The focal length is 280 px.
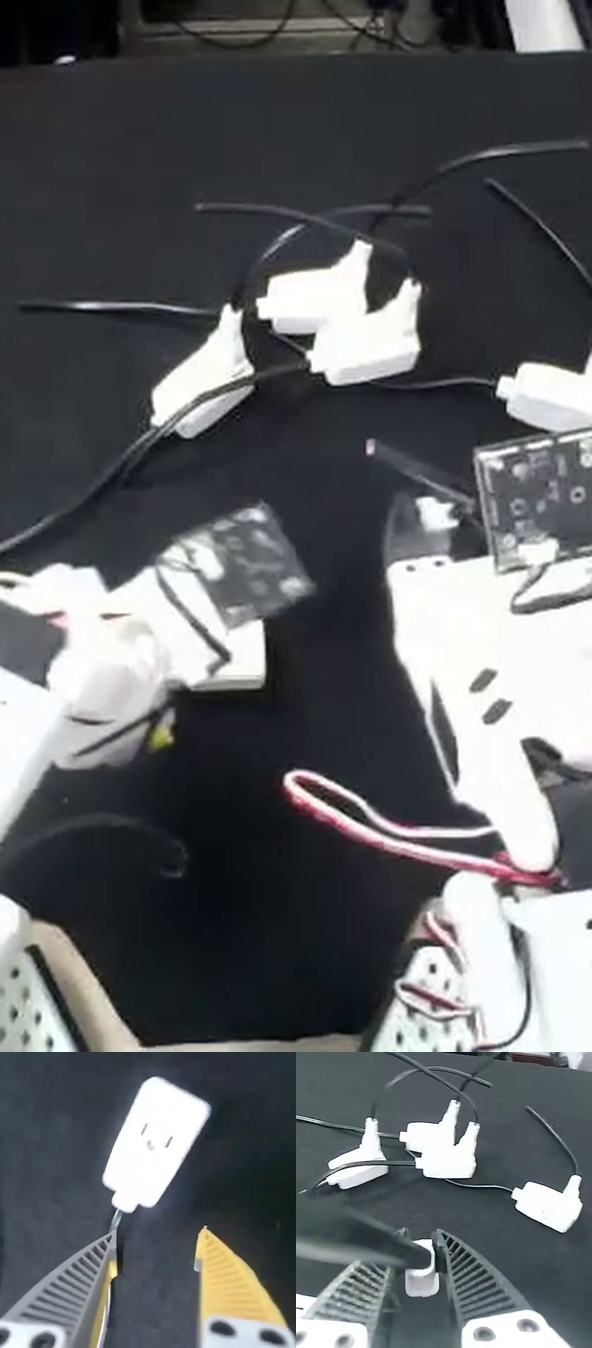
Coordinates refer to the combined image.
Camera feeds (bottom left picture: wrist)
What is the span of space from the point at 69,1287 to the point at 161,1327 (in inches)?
3.58

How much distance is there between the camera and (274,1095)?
0.423 feet

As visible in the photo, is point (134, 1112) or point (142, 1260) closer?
point (134, 1112)

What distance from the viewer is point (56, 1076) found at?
0.140 m

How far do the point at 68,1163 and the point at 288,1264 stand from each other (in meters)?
0.125

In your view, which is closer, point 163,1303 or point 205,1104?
point 205,1104

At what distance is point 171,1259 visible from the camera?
153 millimetres

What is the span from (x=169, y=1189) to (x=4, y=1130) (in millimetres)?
96

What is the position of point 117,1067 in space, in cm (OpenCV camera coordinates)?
(-1.5, -6.5, 13.5)

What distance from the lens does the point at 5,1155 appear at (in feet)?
0.502

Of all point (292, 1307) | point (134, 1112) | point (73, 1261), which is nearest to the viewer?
point (73, 1261)

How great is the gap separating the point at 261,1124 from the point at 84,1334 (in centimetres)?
11.4

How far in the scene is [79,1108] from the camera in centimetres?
14.2

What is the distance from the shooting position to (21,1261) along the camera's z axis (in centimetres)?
16.6

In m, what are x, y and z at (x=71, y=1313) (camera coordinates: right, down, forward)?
(-0.022, 0.033, 0.081)

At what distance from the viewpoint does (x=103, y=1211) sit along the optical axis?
152 mm

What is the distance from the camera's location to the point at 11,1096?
14.6 centimetres

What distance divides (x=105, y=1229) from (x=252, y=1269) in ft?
0.263

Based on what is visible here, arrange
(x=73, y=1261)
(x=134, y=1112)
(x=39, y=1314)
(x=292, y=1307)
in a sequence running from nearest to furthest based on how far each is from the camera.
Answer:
(x=39, y=1314) → (x=73, y=1261) → (x=134, y=1112) → (x=292, y=1307)

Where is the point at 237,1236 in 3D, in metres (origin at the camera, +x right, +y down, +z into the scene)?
(0.045, 0.018, 0.145)

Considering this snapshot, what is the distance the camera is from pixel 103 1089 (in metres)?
0.139

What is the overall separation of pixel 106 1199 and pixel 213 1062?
0.277ft
